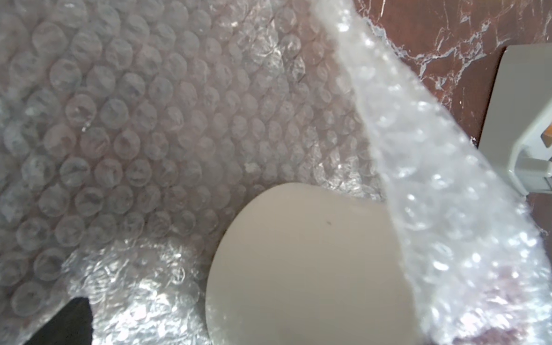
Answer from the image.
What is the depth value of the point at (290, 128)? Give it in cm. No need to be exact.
16 cm.
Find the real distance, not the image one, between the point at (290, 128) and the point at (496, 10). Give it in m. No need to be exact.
Estimated: 0.25 m.
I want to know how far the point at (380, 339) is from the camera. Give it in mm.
Close to 83 mm.
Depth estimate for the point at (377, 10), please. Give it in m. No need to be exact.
0.19 m, roughly.
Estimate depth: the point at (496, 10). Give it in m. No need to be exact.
About 0.29 m.
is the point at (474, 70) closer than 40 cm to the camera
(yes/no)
yes
